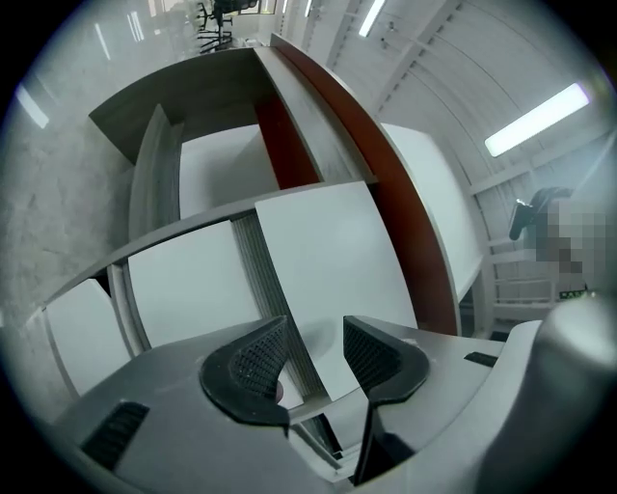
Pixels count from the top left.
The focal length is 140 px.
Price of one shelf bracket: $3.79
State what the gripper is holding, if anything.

Nothing that can be seen.

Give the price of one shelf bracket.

$3.79

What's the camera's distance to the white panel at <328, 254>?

11.8 centimeters

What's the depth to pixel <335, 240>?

12.2 centimeters

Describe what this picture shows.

A fisheye view from a gripper with black fingertips shows a piece of furniture with white, grey and reddish-brown panels in a large room with bright strip lights.

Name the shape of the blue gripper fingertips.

The fingertips are black, not blue; they look wedge-shaped.

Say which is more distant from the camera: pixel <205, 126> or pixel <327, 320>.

pixel <205, 126>

